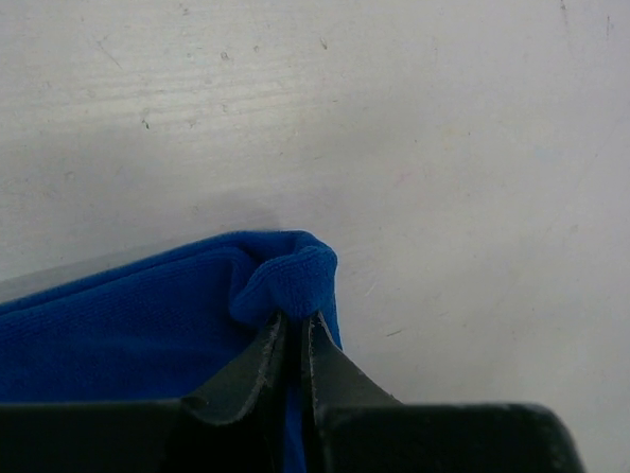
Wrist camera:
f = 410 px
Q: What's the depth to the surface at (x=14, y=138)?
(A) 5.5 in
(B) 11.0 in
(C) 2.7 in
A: (A)
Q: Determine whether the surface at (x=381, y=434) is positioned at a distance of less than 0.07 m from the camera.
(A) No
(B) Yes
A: (B)
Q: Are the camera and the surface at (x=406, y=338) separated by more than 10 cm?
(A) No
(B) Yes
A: (B)
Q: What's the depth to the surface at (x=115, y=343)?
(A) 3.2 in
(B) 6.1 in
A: (B)
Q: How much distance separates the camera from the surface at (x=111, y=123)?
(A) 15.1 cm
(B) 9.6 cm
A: (A)
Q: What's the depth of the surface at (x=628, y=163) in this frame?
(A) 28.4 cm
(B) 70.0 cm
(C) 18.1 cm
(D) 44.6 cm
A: (A)
